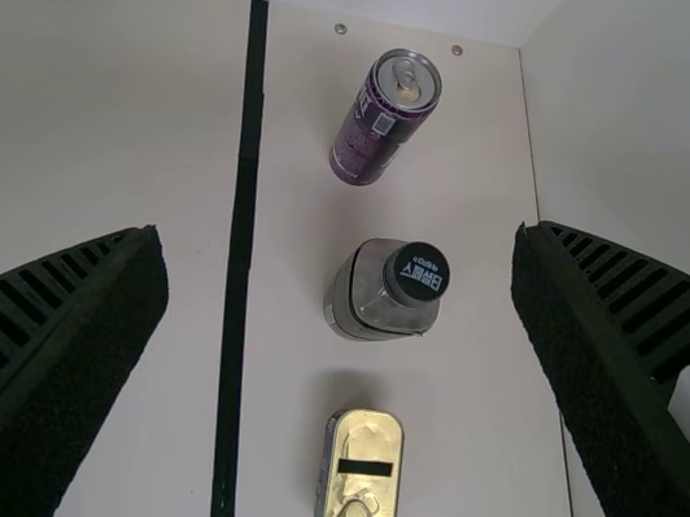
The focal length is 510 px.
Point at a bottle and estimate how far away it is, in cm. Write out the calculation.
Pixel: (384, 293)
Opposite edges: (387, 239), (387, 338)
Size in pixels = 338 − 239 = 99 px
Actual size ≈ 7.0 cm
Depth = focal length × actual size ÷ size in pixels = 510 × 7.0 ÷ 99 = 36.1 cm
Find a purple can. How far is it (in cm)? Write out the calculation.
Pixel: (398, 92)
Opposite edges: (357, 97), (408, 137)
Size in pixels = √((408 − 357)² + (137 − 97)²) = 65 px
Actual size ≈ 5.1 cm
Depth = focal length × actual size ÷ size in pixels = 510 × 5.1 ÷ 65 = 40.0 cm
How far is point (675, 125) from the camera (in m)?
0.41
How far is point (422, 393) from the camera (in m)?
0.46
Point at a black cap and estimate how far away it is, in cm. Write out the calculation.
Pixel: (416, 267)
Opposite edges: (385, 273), (449, 273)
Size in pixels = 449 − 385 = 64 px
Actual size ≈ 4.1 cm
Depth = focal length × actual size ÷ size in pixels = 510 × 4.1 ÷ 64 = 32.7 cm
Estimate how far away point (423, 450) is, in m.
0.45
